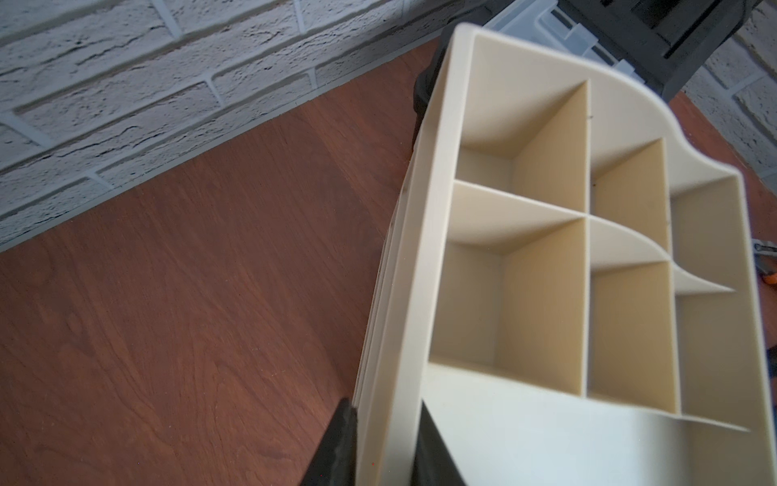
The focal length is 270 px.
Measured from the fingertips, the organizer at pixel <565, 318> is 7.8 cm away.
